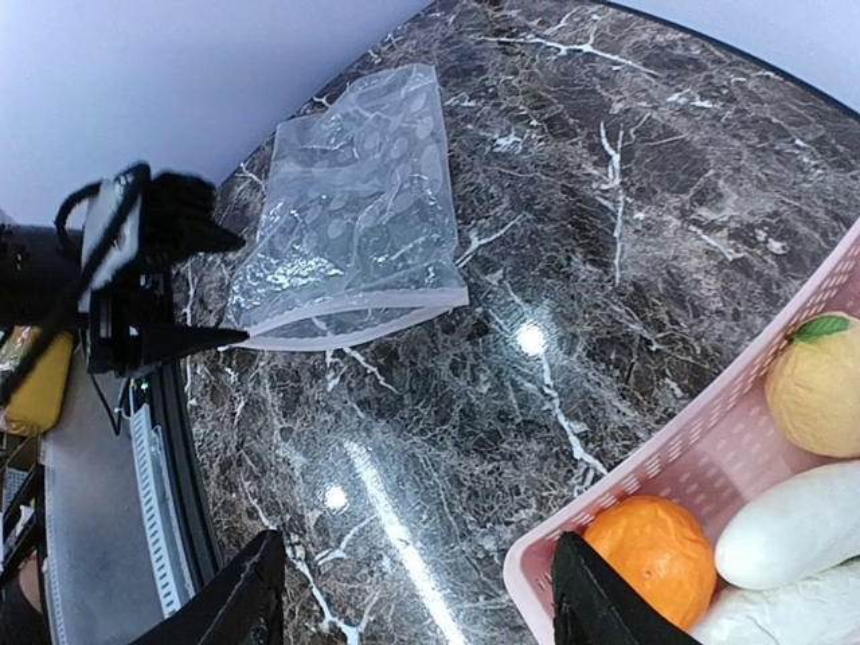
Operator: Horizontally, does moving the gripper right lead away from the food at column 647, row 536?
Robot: No.
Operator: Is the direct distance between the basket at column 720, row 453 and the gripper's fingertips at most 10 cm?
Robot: No.
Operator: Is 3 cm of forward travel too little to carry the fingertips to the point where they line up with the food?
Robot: Yes.
